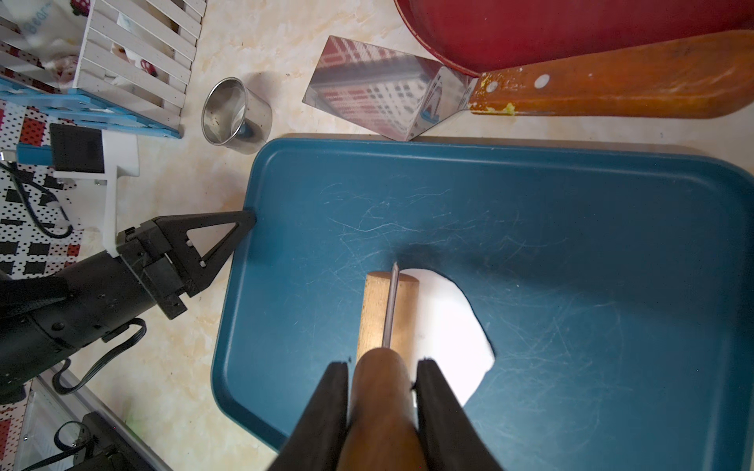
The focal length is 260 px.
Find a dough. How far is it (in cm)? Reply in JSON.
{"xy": [451, 339], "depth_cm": 18.5}
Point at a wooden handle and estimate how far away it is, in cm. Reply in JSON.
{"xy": [381, 445], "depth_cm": 6.1}
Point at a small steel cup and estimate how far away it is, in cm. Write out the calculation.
Location: (236, 115)
Opposite edges: (204, 105), (271, 124)
Size in the image = sqrt((271 - 204)^2 + (124 - 105)^2) = 70 px
True size: about 7.6 cm
Depth = focal length * true size / size in the image = 260 * 7.6 / 70 = 28.2 cm
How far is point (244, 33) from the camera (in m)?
0.319
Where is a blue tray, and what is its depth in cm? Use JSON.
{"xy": [593, 251], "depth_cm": 16.1}
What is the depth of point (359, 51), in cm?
24.8
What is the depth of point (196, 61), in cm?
35.5
